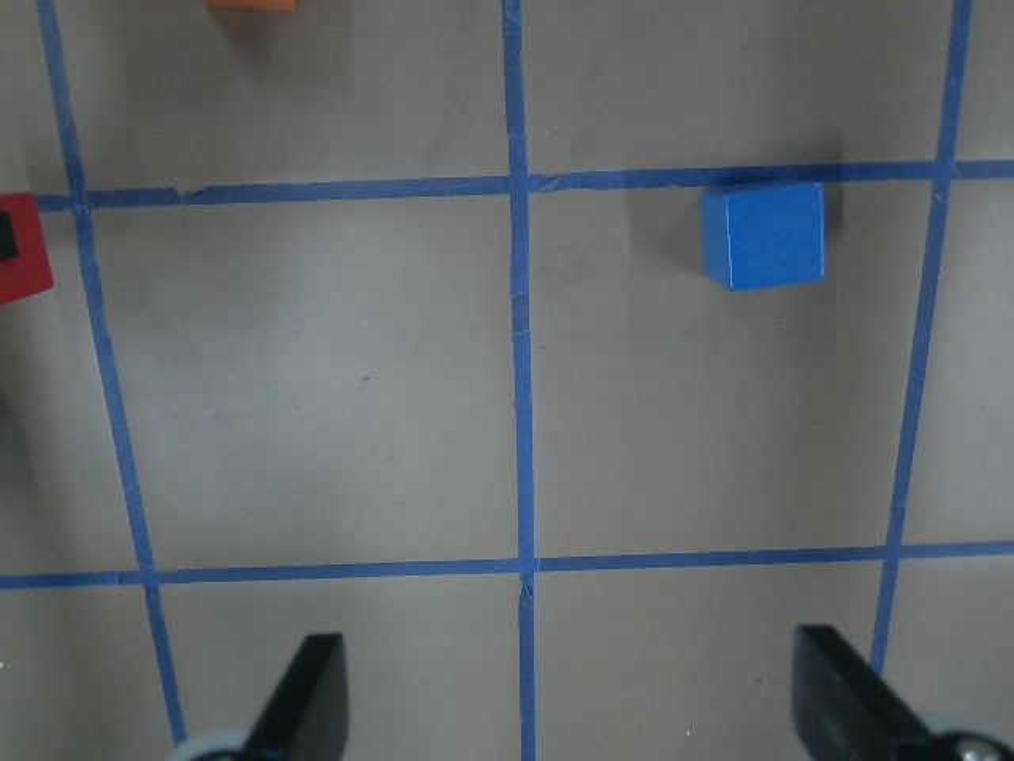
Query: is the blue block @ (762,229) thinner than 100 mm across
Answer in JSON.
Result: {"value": true}
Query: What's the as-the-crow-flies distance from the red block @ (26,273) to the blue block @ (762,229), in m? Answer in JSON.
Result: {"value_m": 0.368}
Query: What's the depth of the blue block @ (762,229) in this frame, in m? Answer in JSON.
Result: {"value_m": 0.368}
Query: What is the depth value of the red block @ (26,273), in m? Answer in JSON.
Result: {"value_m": 0.362}
